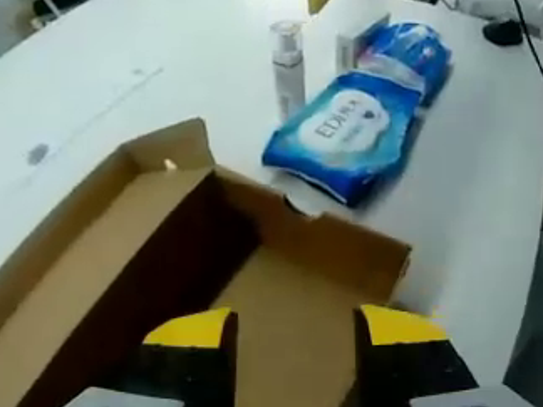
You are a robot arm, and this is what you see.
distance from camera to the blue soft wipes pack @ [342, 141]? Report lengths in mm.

348

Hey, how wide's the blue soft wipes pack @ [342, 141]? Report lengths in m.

0.117

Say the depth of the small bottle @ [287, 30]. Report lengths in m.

0.348

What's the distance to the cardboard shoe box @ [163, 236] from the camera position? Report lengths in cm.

23.0

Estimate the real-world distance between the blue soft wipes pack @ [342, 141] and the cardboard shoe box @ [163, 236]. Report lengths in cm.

19.5

